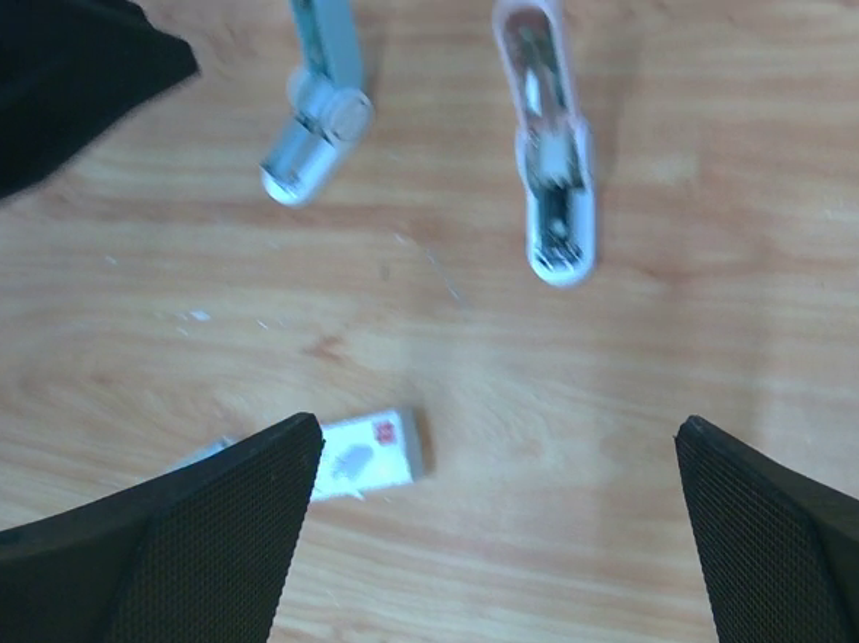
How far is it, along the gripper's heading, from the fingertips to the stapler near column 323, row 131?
It's 0.180 m.
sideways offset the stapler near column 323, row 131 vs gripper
Should be 0.086 m left.
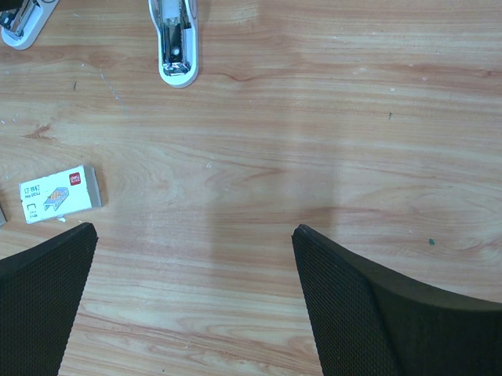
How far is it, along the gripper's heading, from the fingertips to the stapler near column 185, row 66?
It's 0.127 m.
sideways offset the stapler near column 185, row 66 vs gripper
Should be 0.009 m left.
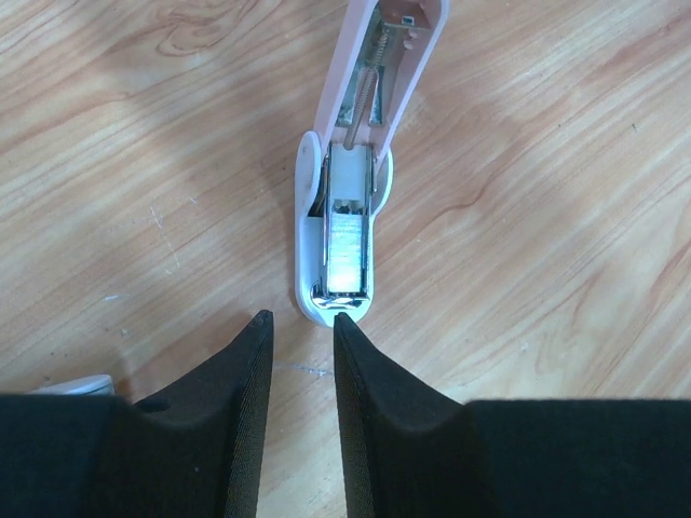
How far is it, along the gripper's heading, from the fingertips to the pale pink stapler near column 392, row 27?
It's 0.044 m.
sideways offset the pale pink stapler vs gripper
Should be 0.023 m right.
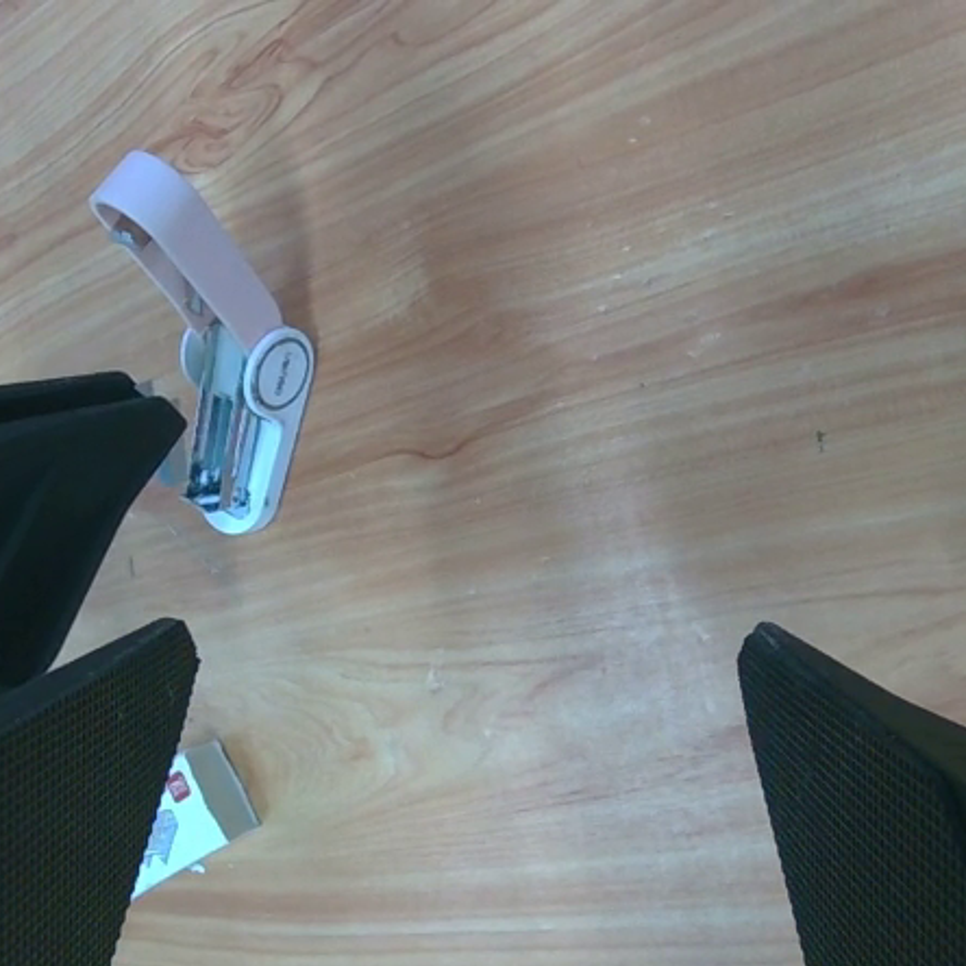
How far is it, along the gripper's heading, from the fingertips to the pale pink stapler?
It's 0.114 m.
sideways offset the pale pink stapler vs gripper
Should be 0.062 m left.
